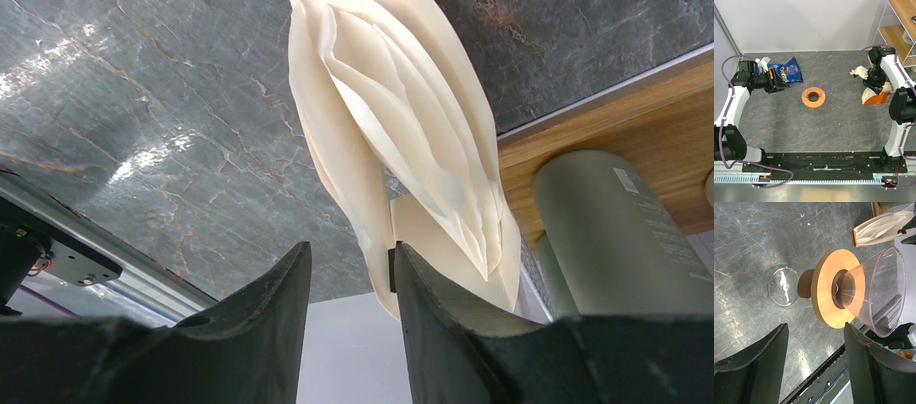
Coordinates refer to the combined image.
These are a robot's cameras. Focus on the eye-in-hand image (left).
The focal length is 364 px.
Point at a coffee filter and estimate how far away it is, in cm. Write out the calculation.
Location: (404, 126)
Edges: (320, 179), (495, 128)
Size in the image = √((495 - 320)² + (179 - 128)²) = 182 px
True size ≈ 7.7 cm
Depth = focal length × true size / size in the image = 364 × 7.7 / 182 = 15.4 cm
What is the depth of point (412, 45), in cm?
14.2
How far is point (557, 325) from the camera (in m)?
0.034
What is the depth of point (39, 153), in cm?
27.1
